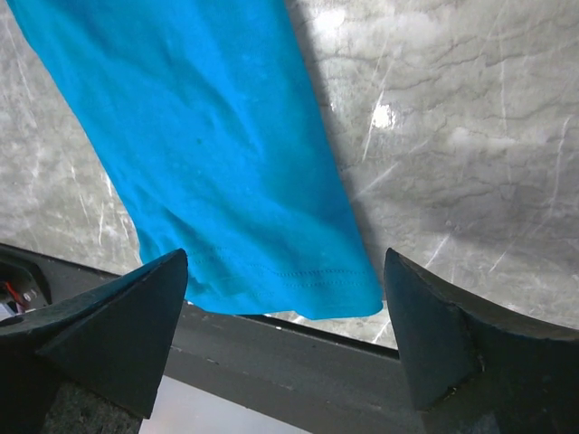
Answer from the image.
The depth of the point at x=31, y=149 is 27.2 cm.
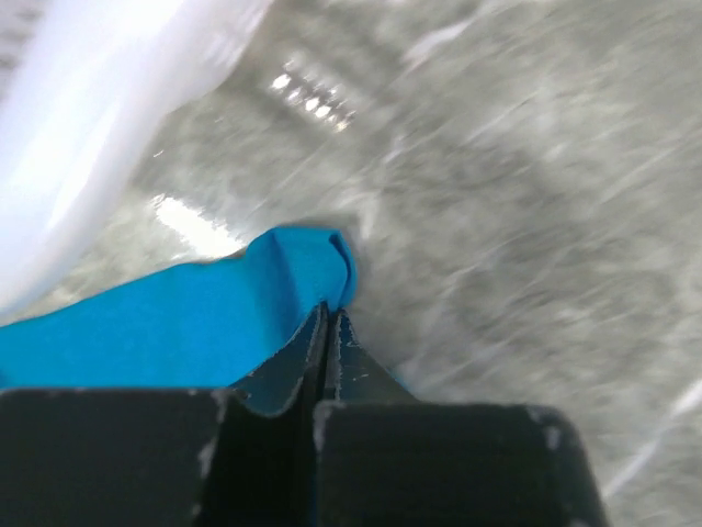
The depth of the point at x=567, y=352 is 14.6 cm.
